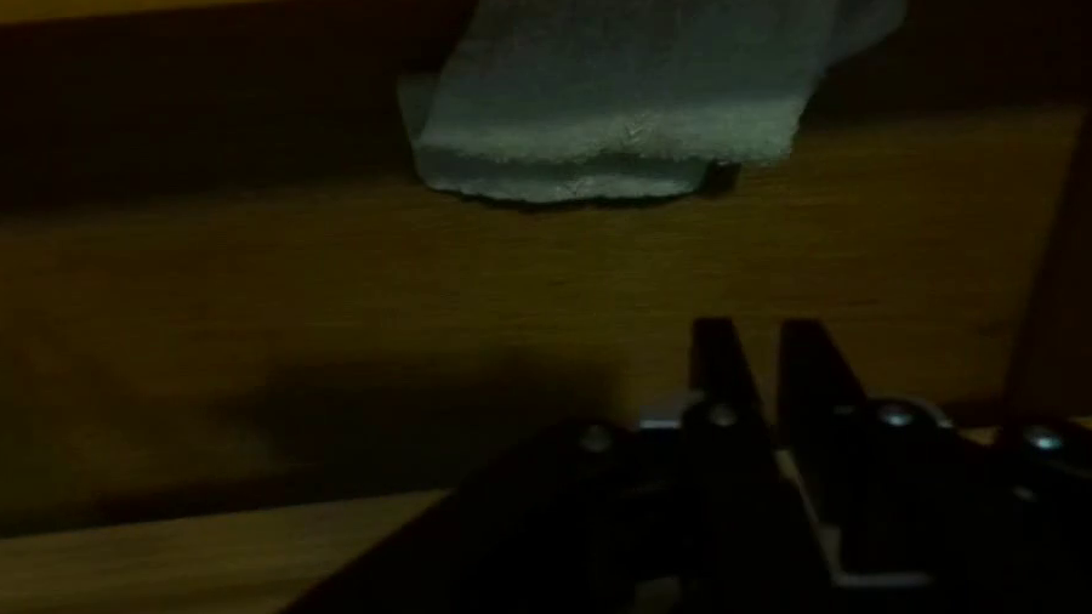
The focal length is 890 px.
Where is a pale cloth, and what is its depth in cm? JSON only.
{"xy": [631, 77], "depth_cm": 30.5}
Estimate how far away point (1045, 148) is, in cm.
37.6
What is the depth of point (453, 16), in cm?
31.8
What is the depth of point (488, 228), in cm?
37.4
